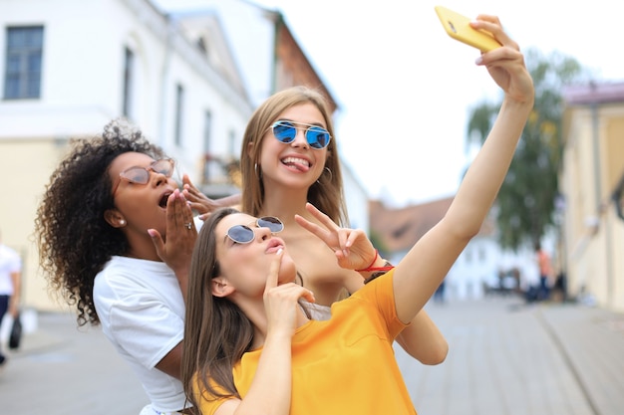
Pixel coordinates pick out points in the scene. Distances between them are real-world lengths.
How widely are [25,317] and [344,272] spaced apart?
39.9 ft

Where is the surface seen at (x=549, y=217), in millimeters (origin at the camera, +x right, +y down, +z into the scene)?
(10279, 431, 31109)

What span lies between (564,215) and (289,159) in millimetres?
30830

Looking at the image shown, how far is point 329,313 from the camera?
2229mm

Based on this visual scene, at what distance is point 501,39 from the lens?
65.8 inches

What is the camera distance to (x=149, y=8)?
21141 millimetres

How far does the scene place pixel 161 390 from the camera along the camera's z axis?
2.28 metres

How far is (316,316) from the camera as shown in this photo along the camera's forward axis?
2.18m

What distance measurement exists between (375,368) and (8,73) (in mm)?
19684

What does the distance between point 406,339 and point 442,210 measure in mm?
72294

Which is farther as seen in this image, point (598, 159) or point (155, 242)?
point (598, 159)

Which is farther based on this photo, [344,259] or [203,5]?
[203,5]

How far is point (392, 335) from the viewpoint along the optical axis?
2027 mm

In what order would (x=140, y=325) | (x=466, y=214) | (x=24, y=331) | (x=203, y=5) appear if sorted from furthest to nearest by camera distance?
(x=203, y=5) → (x=24, y=331) → (x=140, y=325) → (x=466, y=214)

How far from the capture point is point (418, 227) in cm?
7425

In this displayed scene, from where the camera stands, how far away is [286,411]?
1.76 m

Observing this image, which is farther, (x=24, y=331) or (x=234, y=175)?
(x=234, y=175)

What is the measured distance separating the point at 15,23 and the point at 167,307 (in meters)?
19.3

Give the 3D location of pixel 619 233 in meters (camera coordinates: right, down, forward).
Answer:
(7.30, 0.62, 17.08)

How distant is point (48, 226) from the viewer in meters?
2.64

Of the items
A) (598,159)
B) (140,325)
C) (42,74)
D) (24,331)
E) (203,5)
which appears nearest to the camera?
(140,325)

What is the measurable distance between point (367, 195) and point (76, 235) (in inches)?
2271

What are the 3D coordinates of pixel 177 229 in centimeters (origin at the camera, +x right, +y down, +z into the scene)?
(-43, 7, 229)
